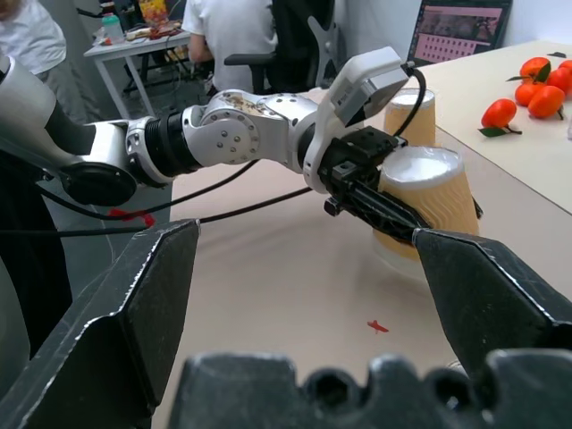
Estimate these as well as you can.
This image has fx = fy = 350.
> How far does the point at (417, 213) lie from the point of view of this shot? A rough figure will do.
It's about 250mm away.
> Estimate the camera's range to the point near (228, 31). A rough figure will do.
Depth: 1513mm.
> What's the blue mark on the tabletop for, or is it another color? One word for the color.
Red
> Depth to the point at (252, 229), please. A rough figure will do.
Looks like 383mm.
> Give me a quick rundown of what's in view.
A white and black robot arm reaches in from the left, with its gripper at a tan ribbed cup on a light tabletop, and a second similar cup stands behind it. Small orange fruits with green leaves and a screen are at the upper right, and the dark jaws of the camera's own gripper frame the bottom. People in white tops, an office chair and a white desk are in the background.
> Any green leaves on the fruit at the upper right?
Yes, a few.
